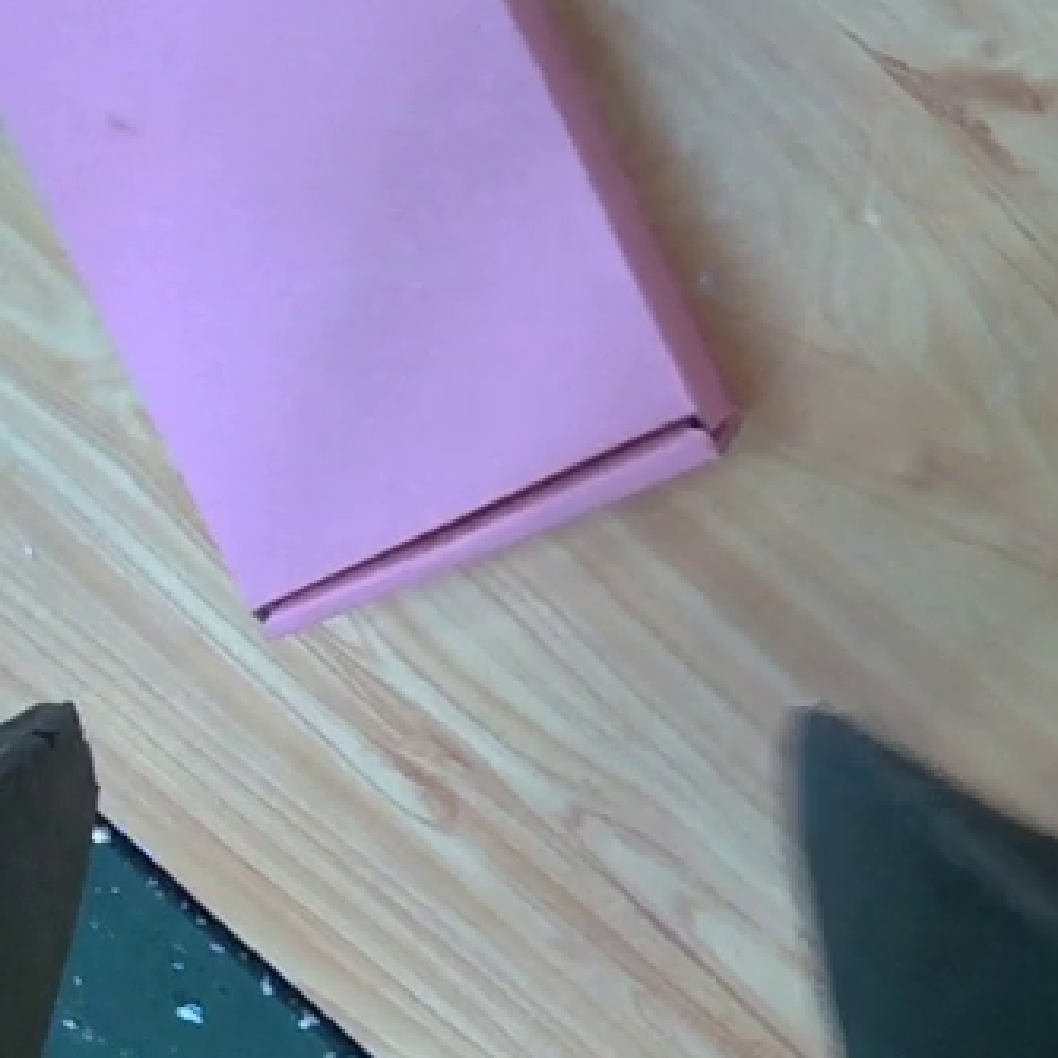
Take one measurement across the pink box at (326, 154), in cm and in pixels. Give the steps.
True size ≈ 8.2 cm
Endpoints: (81, 272), (558, 43)
Apparent size = √((558 − 81)² + (272 − 43)²) = 529 px
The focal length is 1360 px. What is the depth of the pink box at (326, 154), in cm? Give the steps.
Distance from the camera = focal length × true size ÷ apparent size = 1360 × 8.2 ÷ 529 = 21.1 cm
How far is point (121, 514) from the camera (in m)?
0.257
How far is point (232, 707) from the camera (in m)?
0.261
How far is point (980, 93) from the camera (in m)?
0.185
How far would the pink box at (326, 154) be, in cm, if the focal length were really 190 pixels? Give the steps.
Distance from the camera = focal length × true size ÷ apparent size = 190 × 8.2 ÷ 529 = 2.9 cm
